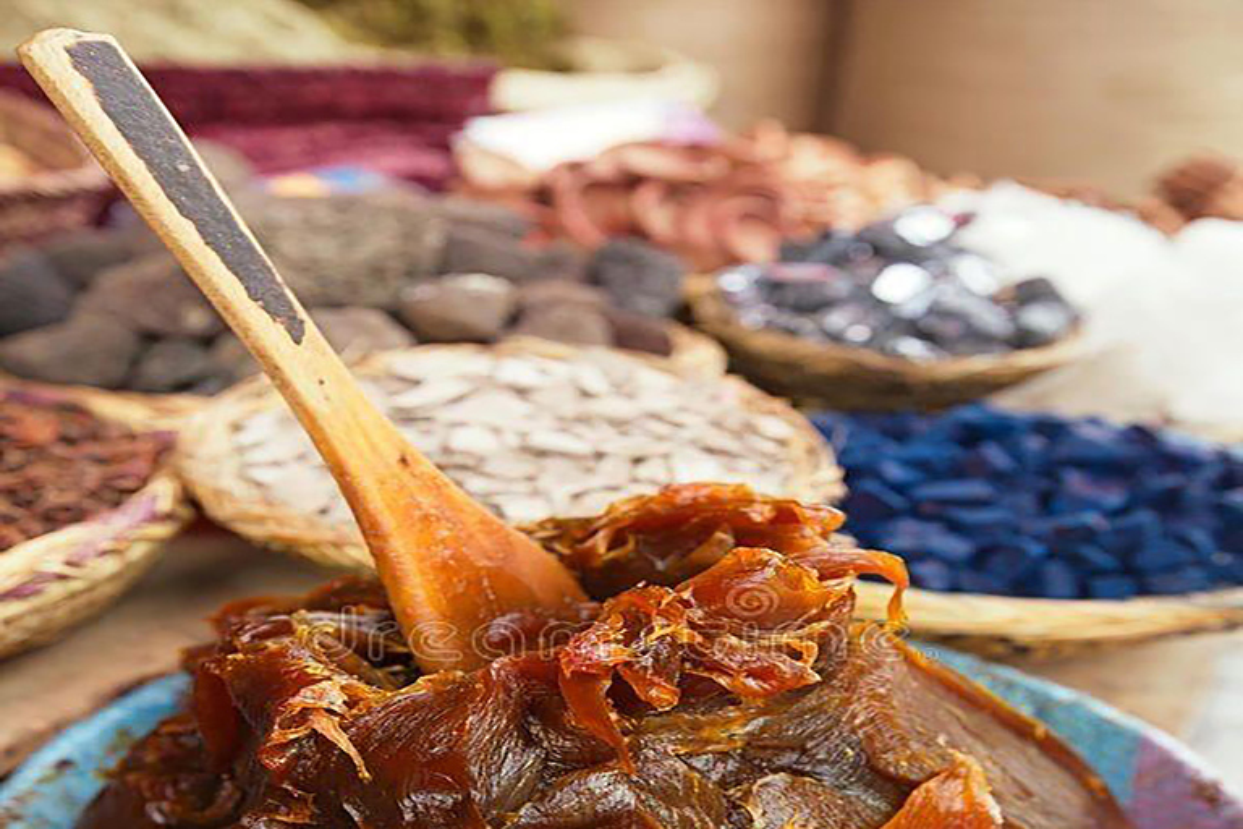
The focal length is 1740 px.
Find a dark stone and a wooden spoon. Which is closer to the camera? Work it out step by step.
Dark stone: at (348, 245), depth ≈ 98.4 cm
Wooden spoon: at (319, 389), depth ≈ 56.1 cm
Depths: 56.1 < 98.4
Answer: wooden spoon
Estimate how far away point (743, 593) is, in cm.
53.2
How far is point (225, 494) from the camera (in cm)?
72.7
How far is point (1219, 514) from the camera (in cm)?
83.6
